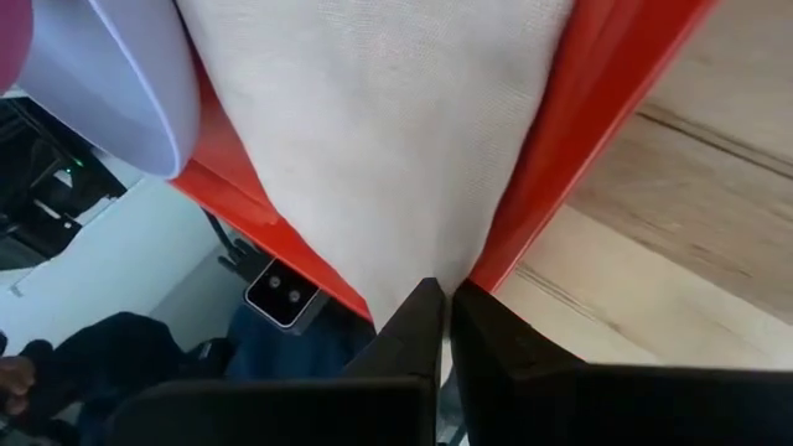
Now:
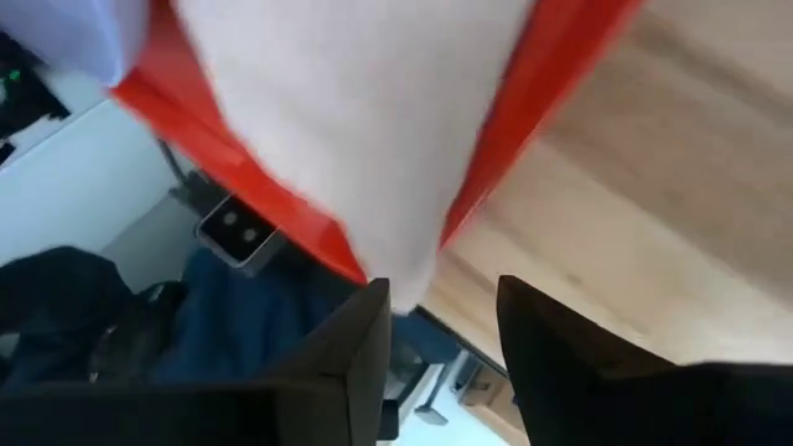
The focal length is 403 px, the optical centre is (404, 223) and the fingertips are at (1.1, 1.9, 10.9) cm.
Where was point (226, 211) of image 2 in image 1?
[270, 275]
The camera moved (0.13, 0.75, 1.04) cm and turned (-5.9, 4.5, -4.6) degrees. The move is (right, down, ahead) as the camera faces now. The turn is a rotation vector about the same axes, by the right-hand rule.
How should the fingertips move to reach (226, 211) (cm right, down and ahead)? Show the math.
In image 1: (270, 275)
Lens distortion: small
Without the rotation = (270, 275) rotated by (5.9, -4.5, 4.6) degrees = (233, 222)
Shift in y = 222 - 211 = 11 px
Pixels from centre = 222 - 223 = -1 px
Depth = (focal length · move down - pixels from centre · move ahead) / shift = (403 · 0.75 - (-1) · 1.04) / 11 = (302.25 - (-1.04)) / 11 = 303.29 / 11 = 27.6 cm
Right of the camera = (x - centre x) · depth / focal length = (226 - 404) · 27.6 / 403 = -12.2 cm
Down from the camera = (y - centre y) · depth / focal length = (211 - 223) · 27.6 / 403 = -0.8 cm
Offset = (right, down, depth) - fingertips = (-12.2, -0.8, 27.6) - (1.1, 1.9, 10.9) = (-13.3, -2.7, 16.7) cm
If I closed now, would that point be between the fingertips? no
